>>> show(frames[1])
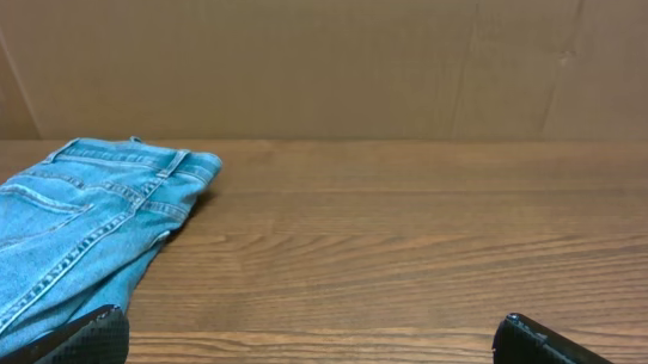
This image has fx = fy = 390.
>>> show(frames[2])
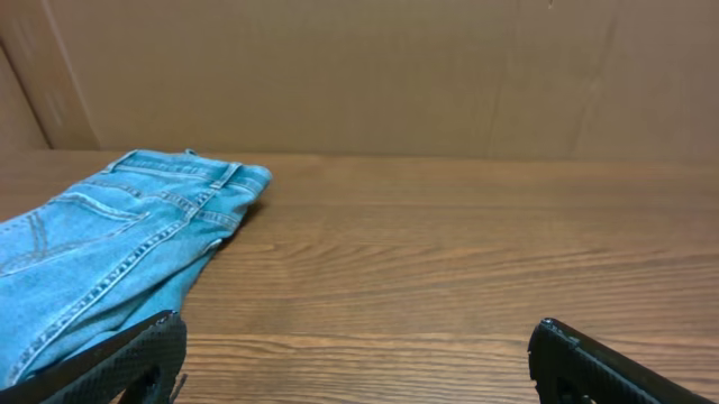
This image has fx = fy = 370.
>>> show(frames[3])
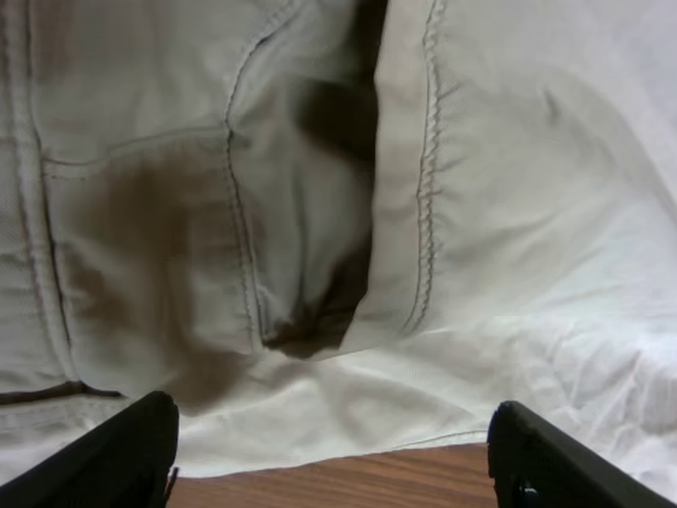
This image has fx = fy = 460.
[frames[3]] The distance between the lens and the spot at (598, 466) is 64 mm.
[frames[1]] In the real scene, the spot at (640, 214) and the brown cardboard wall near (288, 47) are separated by 485 mm, point to point.
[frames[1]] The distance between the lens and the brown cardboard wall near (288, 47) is 555 mm.
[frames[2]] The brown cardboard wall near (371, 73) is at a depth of 555 mm.
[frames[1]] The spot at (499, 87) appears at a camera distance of 588 mm.
